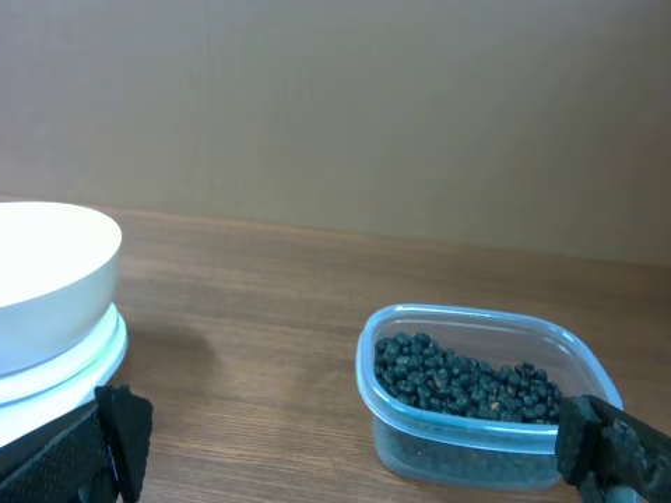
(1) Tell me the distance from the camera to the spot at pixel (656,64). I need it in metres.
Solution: Approx. 0.500 meters
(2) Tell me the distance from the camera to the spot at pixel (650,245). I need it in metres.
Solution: Approx. 0.599 meters
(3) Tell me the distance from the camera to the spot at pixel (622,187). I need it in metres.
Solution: Approx. 0.567 meters
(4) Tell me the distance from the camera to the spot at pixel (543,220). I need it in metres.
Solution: Approx. 0.598 meters
